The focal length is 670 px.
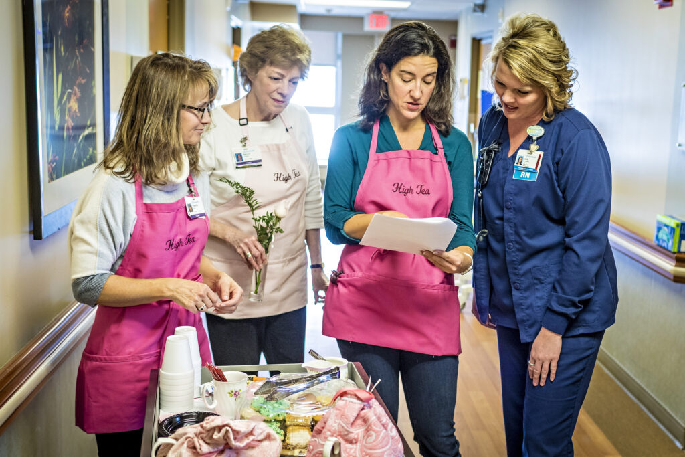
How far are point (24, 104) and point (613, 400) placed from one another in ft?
10.6

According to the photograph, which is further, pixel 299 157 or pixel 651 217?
pixel 651 217

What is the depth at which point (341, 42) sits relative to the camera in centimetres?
1243

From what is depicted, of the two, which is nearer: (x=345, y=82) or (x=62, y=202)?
(x=62, y=202)

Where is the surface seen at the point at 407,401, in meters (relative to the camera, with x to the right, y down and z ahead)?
(0.18, 0.49, 1.90)

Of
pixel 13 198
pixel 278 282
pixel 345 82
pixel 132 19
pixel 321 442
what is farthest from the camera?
pixel 345 82

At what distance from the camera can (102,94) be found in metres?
2.70

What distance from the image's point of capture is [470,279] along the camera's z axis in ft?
18.4

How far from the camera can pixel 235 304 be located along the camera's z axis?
178 cm

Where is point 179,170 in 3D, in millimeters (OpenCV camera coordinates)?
(-431, -152, 1760)

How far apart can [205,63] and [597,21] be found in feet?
11.6

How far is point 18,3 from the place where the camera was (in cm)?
179

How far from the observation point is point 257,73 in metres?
2.22

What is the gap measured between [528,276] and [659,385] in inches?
77.6

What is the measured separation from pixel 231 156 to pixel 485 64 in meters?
0.87

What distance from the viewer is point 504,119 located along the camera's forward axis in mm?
2078

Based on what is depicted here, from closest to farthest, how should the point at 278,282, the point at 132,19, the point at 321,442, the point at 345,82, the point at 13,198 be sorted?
the point at 321,442 → the point at 13,198 → the point at 278,282 → the point at 132,19 → the point at 345,82

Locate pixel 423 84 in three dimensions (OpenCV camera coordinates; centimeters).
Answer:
(23, -40, 185)

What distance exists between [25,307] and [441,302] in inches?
46.9

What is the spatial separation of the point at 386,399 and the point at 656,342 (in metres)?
2.23

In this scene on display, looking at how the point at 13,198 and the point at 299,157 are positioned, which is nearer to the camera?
the point at 13,198

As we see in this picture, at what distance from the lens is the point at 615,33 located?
418 centimetres

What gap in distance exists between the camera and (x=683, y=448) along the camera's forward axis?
3.04 m
